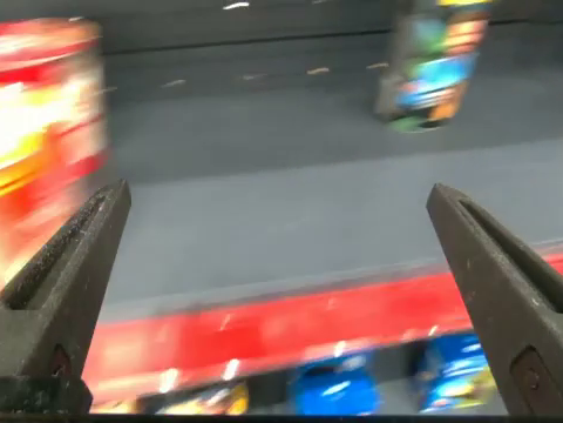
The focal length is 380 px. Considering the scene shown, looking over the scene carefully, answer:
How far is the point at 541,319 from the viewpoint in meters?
0.079

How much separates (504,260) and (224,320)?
166 millimetres

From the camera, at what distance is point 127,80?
40.9cm

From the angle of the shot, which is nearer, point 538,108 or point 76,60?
point 76,60

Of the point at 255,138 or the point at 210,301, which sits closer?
the point at 210,301

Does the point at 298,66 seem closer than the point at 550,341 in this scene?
No

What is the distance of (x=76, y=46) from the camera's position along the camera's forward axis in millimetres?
261

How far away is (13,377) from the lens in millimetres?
57

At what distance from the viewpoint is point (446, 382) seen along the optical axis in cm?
53.3

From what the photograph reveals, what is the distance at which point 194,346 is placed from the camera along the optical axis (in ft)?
0.744

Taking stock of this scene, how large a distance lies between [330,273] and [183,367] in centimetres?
10.9

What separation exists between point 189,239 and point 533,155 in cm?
31.3

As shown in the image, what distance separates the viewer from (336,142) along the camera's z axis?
0.365 metres

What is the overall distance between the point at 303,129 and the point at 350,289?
0.625 ft

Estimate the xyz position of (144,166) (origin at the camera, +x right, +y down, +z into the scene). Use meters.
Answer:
(-0.121, -0.040, 0.329)

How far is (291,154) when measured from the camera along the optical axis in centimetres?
34.8

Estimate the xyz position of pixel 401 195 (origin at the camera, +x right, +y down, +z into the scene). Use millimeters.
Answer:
(93, -12, 308)

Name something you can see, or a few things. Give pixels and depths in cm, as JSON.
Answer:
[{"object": "red can", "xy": [2, 153], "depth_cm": 15.2}, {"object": "twin can", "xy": [425, 65], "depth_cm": 34.9}]
